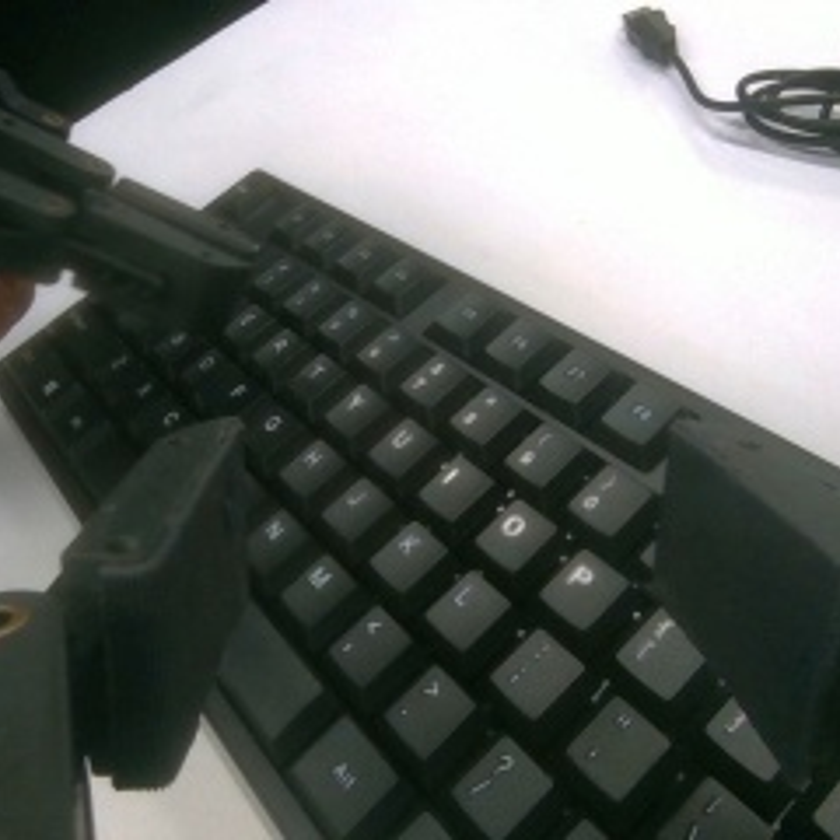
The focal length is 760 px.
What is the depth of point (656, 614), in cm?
14.2
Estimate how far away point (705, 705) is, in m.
0.132
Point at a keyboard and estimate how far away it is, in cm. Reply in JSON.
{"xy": [470, 691], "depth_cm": 14.9}
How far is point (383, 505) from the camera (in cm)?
17.7
